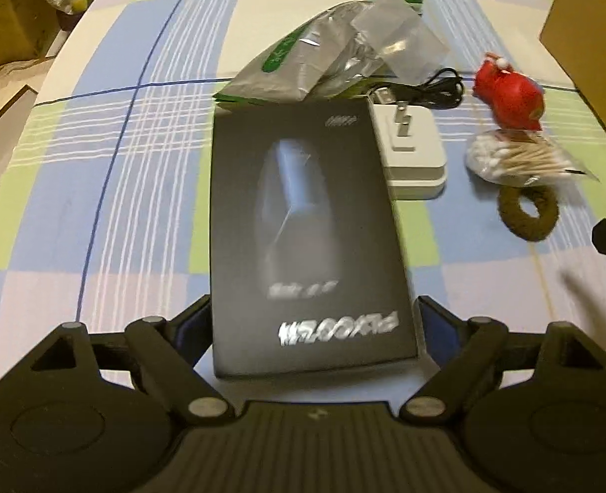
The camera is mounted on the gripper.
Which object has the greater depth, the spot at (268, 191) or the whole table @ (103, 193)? The whole table @ (103, 193) is farther.
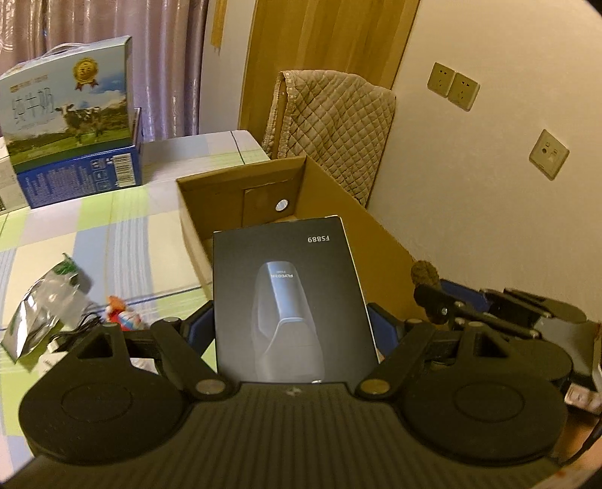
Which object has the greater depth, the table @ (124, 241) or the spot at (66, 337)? The table @ (124, 241) is farther.
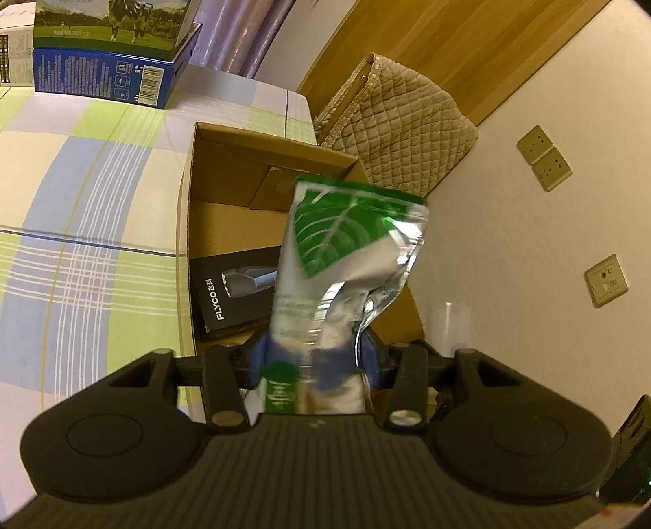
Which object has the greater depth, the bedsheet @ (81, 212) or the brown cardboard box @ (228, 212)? The brown cardboard box is farther.
